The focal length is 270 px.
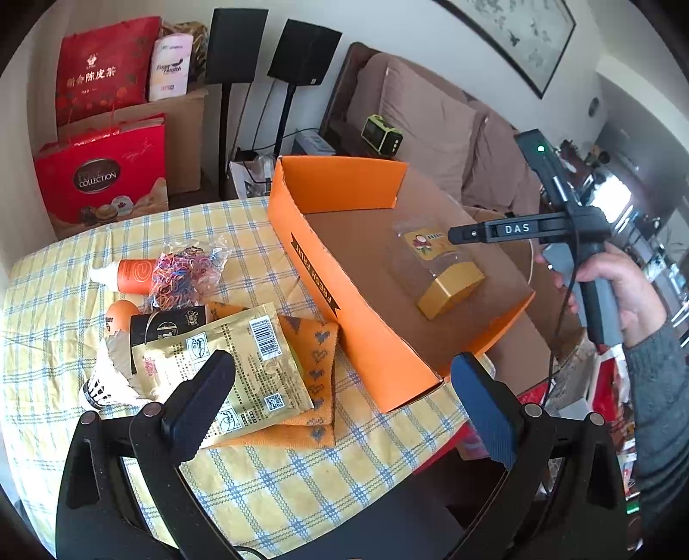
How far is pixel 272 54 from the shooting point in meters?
0.657

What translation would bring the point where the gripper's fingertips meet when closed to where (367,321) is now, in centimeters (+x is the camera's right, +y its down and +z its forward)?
(1.9, -0.2, 7.0)

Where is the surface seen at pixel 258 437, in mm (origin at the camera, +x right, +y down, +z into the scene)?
(-62, 119, 167)

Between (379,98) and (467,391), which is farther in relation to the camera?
(379,98)

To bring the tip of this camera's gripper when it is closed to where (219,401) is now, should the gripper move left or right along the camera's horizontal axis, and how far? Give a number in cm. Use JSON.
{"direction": "left", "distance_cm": 4.7}

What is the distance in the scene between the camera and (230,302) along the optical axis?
0.258 m

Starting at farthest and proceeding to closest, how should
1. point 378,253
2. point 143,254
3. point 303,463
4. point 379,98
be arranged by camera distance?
point 379,98, point 378,253, point 143,254, point 303,463

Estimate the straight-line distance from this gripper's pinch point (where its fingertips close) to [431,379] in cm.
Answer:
8.1

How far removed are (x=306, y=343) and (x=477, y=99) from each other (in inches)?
61.27

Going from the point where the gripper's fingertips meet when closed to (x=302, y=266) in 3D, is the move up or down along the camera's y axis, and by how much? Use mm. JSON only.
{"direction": "up", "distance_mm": 47}

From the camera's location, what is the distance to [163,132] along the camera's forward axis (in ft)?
1.216

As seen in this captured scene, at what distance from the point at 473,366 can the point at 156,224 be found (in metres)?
0.370

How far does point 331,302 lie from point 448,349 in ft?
0.549

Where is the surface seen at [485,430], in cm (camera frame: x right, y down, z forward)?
(5.0, 5.3, 7.1)

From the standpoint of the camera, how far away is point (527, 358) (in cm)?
30.1

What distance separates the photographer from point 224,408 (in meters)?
0.162

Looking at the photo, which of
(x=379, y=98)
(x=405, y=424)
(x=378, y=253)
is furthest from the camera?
(x=379, y=98)

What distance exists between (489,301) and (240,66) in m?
0.762

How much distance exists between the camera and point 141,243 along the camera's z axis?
0.261 metres

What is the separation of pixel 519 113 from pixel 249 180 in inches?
77.96

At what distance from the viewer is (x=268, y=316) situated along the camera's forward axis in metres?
0.195

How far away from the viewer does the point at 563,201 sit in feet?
0.531

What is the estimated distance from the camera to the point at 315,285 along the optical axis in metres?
0.264

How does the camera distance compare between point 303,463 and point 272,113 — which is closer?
point 303,463

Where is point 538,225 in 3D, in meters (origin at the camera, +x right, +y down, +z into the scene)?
(0.165, -0.045, 0.176)

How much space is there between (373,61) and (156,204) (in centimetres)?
88.1

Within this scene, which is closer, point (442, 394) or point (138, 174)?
point (442, 394)
